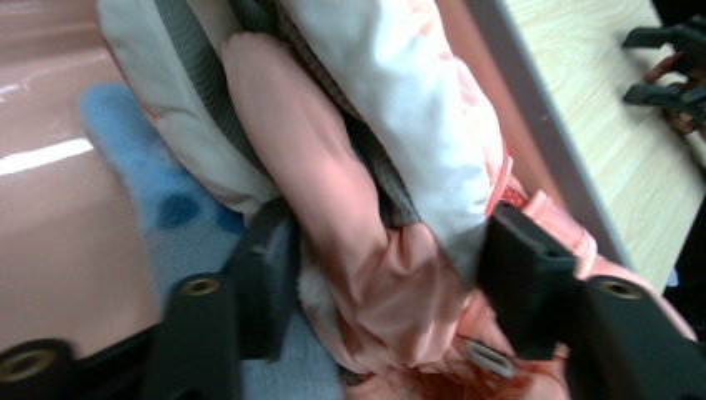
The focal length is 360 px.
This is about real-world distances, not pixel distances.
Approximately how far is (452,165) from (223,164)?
5.6 cm

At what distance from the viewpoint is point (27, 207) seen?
0.408 ft

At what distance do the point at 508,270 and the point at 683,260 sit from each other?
490mm

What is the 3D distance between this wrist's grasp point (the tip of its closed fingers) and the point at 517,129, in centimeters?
7.2

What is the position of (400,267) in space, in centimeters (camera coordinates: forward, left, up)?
(8.2, -1.1, -1.5)

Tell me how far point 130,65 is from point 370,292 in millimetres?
75

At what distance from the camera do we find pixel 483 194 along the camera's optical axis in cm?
8.4

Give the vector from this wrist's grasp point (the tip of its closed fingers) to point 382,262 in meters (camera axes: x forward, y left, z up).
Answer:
(-0.030, 0.003, -0.007)

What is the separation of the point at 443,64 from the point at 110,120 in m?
0.125

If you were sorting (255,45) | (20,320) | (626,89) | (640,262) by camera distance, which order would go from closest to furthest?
(255,45) → (20,320) → (640,262) → (626,89)

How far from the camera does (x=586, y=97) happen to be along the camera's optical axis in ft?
1.137

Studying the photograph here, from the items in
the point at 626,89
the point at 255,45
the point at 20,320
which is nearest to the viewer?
the point at 255,45

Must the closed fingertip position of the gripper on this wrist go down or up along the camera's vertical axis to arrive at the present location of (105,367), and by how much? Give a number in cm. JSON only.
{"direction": "down", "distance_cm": 2.1}

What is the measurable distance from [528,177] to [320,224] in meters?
0.102

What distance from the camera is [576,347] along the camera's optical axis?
6.9cm

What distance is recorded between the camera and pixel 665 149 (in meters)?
0.423

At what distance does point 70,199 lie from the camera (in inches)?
5.15

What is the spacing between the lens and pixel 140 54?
0.079m

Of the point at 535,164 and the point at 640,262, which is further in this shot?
the point at 640,262

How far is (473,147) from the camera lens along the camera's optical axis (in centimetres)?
7.8

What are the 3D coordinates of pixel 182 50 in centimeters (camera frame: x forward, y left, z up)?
(8.0, 3.8, 3.3)

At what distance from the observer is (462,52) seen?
14.4 cm

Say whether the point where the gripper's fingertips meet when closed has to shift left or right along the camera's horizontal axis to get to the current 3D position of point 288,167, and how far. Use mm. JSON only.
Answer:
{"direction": "left", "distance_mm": 23}

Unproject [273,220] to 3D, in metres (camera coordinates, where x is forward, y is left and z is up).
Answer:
(0.084, 0.018, -0.005)

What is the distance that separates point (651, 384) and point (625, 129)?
42.4 cm

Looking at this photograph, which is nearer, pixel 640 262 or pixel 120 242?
pixel 120 242

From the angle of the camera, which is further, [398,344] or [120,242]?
[120,242]
